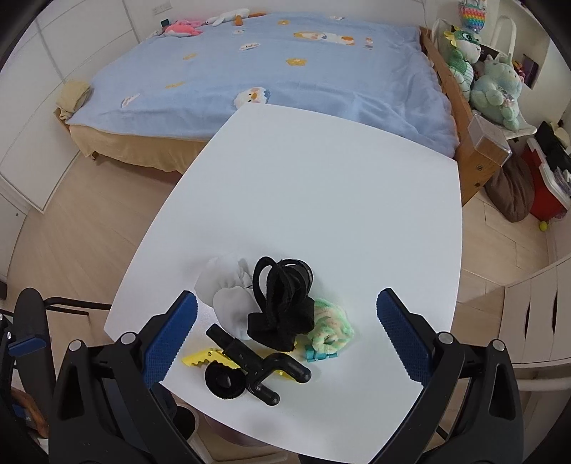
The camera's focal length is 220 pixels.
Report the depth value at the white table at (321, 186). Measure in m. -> approximately 0.229 m
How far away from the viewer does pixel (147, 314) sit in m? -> approximately 0.182 m
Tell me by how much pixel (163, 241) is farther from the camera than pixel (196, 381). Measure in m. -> approximately 0.062 m
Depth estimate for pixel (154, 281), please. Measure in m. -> approximately 0.197 m
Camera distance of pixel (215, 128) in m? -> approximately 0.421 m
